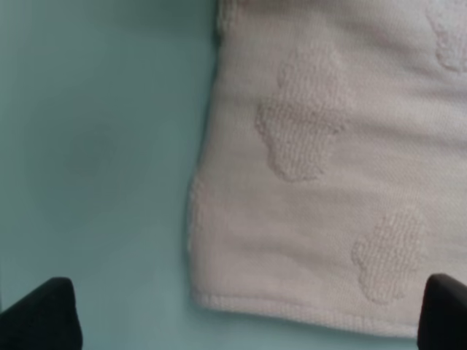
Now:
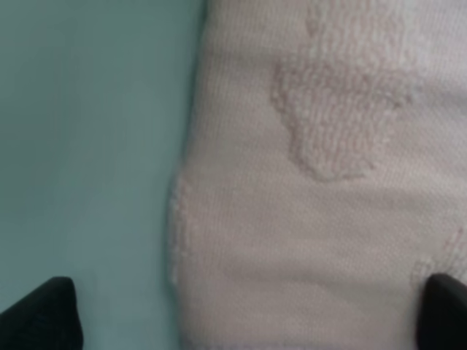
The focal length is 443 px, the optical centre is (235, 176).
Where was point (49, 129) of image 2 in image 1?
[110, 144]
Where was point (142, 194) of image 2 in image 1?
[169, 190]
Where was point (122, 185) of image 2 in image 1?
[156, 183]
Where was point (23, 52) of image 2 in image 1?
[98, 94]
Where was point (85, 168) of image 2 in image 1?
[132, 171]
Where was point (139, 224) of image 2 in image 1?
[166, 211]
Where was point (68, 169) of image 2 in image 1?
[120, 172]
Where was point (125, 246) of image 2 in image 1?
[155, 227]
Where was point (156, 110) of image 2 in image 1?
[182, 133]
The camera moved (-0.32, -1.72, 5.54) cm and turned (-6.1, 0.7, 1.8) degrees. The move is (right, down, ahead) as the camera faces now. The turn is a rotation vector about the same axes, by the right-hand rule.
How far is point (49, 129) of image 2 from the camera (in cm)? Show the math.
In image 1: (110, 144)
Lens distortion: small
Without the rotation = (110, 144) rotated by (6.1, -0.7, -1.8) degrees = (101, 100)
Shift in x = 101 - 49 = 52 px
Pixels from centre = 101 - 235 = -134 px
Depth = (focal length × move right - pixels from centre × move ahead) / shift = (443 × (-0.32) - (-134) × 5.54) / 52 = (-141.76 - (-742.36)) / 52 = 600.6 / 52 = 11.6 cm
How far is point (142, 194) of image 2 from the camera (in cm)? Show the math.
In image 1: (169, 190)
Lens distortion: small
Without the rotation = (169, 190) rotated by (6.1, -0.7, -1.8) degrees = (163, 145)
Shift in y = 145 - 194 = -49 px
Pixels from centre = 145 - 176 = -31 px
Depth = (focal length × move down - pixels from centre × move ahead) / shift = (443 × (-1.72) - (-31) × 5.54) / (-49) = (-761.96 - (-171.74)) / (-49) = -590.22 / (-49) = 12.0 cm
